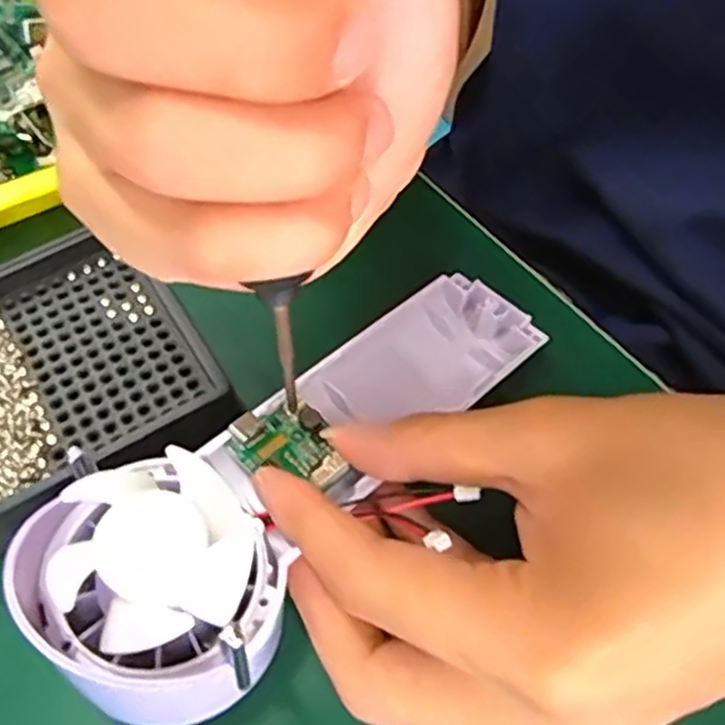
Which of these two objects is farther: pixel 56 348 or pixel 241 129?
pixel 56 348

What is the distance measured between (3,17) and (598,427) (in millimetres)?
287

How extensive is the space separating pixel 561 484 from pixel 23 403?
0.553ft

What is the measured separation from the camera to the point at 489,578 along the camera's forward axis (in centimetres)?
14.8

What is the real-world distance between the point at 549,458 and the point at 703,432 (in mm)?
33

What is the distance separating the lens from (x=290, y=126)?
0.395 feet

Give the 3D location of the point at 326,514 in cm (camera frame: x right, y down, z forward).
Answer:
(-0.9, 3.7, 17.4)

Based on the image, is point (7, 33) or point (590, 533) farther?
point (7, 33)

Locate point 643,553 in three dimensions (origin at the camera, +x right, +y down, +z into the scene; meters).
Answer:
(0.055, 0.038, 0.143)

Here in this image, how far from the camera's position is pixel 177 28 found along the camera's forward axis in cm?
10.5

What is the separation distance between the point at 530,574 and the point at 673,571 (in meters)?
0.026

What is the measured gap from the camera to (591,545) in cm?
14.5

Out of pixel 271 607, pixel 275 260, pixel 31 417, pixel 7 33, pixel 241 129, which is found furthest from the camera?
pixel 7 33

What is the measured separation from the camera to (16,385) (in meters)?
0.230

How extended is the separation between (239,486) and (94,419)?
2.22 inches

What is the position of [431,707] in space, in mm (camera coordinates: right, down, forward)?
(15, 77, 158)

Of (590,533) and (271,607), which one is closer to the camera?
(590,533)

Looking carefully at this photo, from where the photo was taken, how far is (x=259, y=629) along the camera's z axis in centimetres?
17.4

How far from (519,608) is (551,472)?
0.033m

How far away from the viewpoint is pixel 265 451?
0.206 m

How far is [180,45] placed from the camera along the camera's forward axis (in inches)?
4.19

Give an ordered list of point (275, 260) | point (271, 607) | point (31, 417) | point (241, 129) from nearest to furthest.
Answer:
1. point (241, 129)
2. point (275, 260)
3. point (271, 607)
4. point (31, 417)

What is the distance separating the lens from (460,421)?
184 mm
